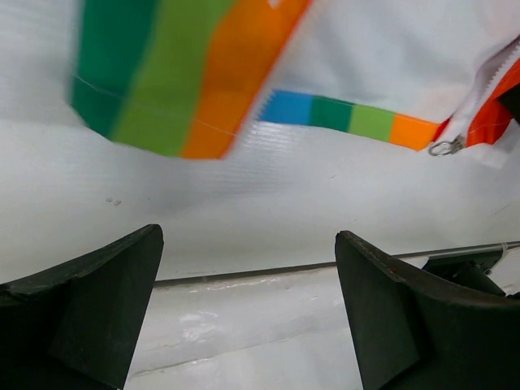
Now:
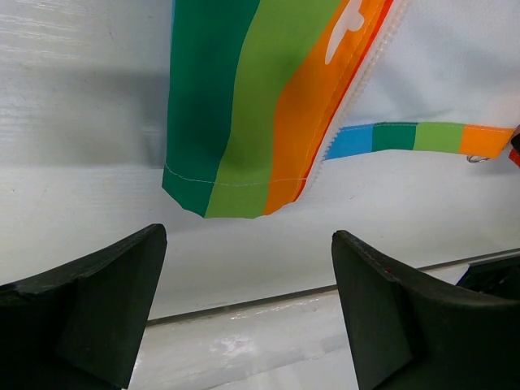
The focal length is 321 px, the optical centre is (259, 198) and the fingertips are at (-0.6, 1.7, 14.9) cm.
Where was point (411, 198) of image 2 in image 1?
[380, 184]
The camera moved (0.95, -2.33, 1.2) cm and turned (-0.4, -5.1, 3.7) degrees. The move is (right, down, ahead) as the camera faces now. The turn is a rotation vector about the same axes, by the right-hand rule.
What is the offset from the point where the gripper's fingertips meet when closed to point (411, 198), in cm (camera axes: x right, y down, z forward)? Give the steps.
In image 1: (380, 184)
Lens distortion: small
Without the rotation = (380, 184) rotated by (0.4, 5.1, -3.7) degrees = (413, 172)
Disparity in y = 172 - 198 = -26 px
Pixels from centre = 172 - 198 = -26 px
Depth = (focal length * move down - pixels from centre * move ahead) / disparity = (321 * (-2.33) - (-26) * 1.2) / (-26) = (-747.93 - (-31.2)) / (-26) = -716.73 / (-26) = 27.6 cm
Right of the camera = (x - centre x) * depth / focal length = (411 - 259) * 27.6 / 321 = 13.1 cm
Down from the camera = (y - centre y) * depth / focal length = (198 - 198) * 27.6 / 321 = 0.0 cm
From the fingertips = (right, down, depth) - fingertips = (13.1, 0.0, 27.6) - (-0.6, 1.7, 14.9) = (13.7, -1.7, 12.7) cm
Between the fingers? no
